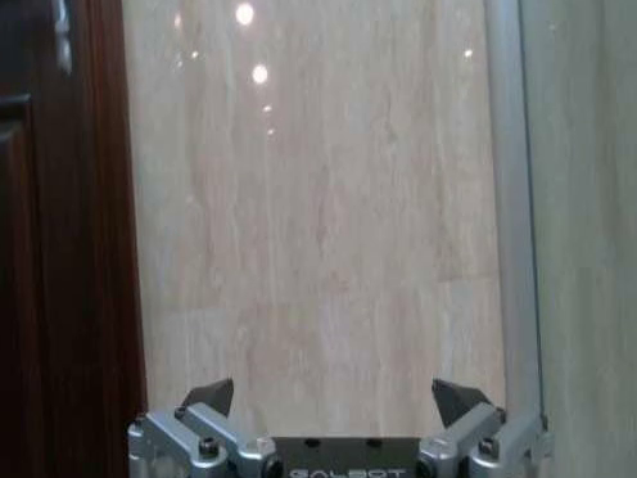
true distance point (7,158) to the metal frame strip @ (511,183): 779mm.
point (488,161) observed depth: 606mm.
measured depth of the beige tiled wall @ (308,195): 587mm.
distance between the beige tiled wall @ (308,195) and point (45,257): 441mm.
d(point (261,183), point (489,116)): 341mm.
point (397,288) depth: 590mm.
